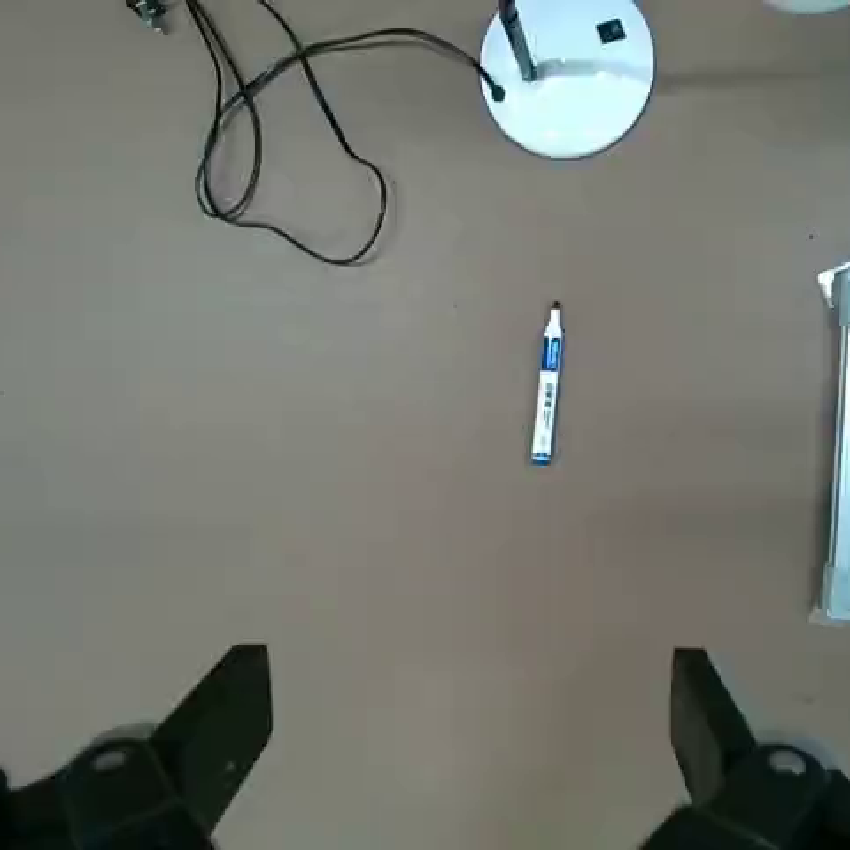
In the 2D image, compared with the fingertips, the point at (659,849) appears lower.
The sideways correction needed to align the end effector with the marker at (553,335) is 3.6 centimetres to the right.
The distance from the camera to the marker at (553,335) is 57.3 centimetres.
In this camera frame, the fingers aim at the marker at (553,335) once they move up.
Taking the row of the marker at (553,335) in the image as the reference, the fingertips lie below it.
